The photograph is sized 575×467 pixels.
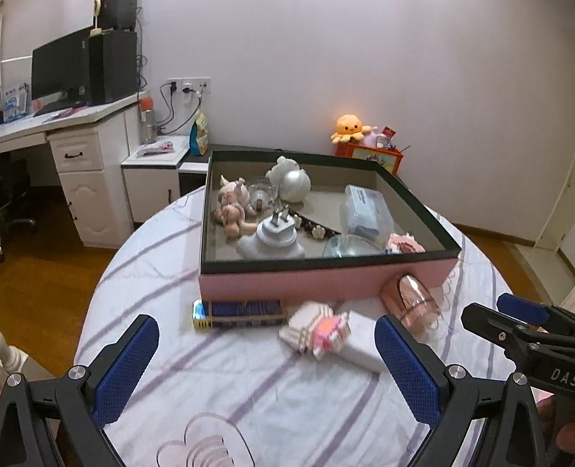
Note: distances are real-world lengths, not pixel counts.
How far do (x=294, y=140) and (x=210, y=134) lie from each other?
1.563 feet

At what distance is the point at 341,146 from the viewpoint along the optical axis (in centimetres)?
136.2

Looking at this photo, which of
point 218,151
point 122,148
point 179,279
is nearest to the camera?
point 179,279

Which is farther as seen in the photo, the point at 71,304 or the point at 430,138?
the point at 430,138

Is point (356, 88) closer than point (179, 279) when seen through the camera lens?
No

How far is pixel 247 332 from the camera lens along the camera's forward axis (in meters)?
0.206

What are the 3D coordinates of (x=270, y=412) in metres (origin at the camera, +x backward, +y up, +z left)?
(-0.153, -0.126, 0.009)

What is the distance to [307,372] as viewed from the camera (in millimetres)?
184

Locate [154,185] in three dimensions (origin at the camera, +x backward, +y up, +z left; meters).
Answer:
(-1.121, 0.235, 0.626)

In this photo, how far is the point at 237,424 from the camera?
0.141m

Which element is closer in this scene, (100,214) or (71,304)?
(71,304)

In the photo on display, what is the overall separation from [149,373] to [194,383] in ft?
0.119

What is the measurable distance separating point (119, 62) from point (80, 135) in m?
0.428

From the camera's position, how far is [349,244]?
27.2cm

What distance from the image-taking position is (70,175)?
0.865 metres

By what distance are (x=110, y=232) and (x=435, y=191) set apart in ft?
6.704

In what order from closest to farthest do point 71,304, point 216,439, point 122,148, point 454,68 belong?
point 216,439 → point 71,304 → point 122,148 → point 454,68

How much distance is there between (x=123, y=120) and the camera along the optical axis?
97.6 cm

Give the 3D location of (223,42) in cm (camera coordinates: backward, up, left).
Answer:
(-105.4, 98.7, 30.4)

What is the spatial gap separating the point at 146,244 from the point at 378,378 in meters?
0.272

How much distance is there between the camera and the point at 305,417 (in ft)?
0.502

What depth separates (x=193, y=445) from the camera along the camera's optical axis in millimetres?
121

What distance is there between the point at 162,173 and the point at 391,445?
1.235 meters
